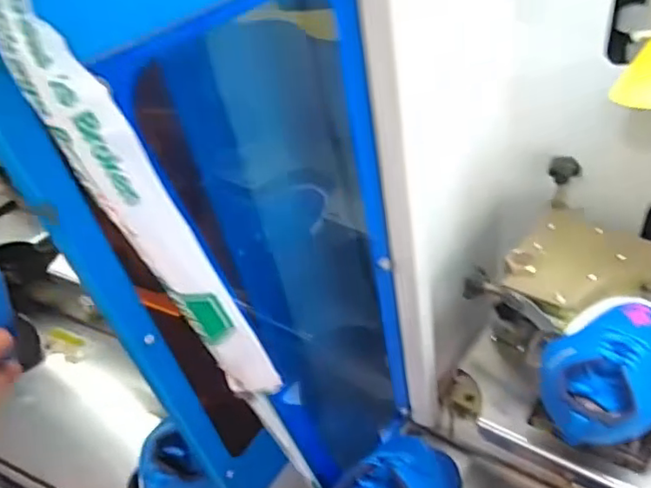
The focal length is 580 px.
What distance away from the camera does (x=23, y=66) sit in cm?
26.4

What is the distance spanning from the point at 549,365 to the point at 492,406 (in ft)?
0.626

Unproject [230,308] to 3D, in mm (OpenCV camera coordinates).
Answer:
(-54, 41, 366)

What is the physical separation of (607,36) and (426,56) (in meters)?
0.188

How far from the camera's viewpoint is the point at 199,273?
344 millimetres

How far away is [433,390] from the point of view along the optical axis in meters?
0.667

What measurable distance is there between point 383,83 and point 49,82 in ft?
0.774

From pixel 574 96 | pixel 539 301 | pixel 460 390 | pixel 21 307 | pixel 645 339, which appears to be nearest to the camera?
pixel 645 339

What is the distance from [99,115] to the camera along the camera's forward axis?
285mm

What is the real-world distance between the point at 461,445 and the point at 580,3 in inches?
20.40

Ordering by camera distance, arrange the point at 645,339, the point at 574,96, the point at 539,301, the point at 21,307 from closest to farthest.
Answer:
1. the point at 645,339
2. the point at 539,301
3. the point at 574,96
4. the point at 21,307

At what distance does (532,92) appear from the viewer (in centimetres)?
62.7

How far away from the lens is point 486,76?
64.2 cm

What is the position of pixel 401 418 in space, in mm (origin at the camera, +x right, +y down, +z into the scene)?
(96, 217, 693)

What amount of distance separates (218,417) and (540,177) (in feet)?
1.484

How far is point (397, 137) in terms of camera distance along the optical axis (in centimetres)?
46.1

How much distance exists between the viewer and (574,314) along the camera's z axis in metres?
0.540

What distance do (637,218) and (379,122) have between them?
0.364 m

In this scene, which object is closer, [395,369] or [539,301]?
[539,301]

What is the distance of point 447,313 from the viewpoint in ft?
2.486

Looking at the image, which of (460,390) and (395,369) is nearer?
(395,369)

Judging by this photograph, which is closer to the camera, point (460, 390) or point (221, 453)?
point (221, 453)

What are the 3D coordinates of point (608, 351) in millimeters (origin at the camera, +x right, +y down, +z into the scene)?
(247, 92, 461)
